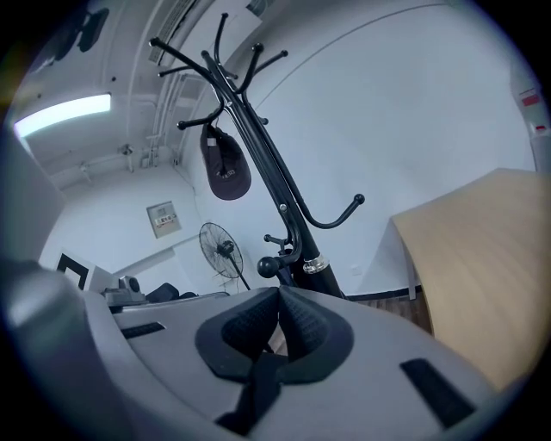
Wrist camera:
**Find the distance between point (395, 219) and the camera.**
roughly 75.2 cm

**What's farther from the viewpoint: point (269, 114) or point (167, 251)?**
point (167, 251)

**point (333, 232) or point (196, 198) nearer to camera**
point (333, 232)

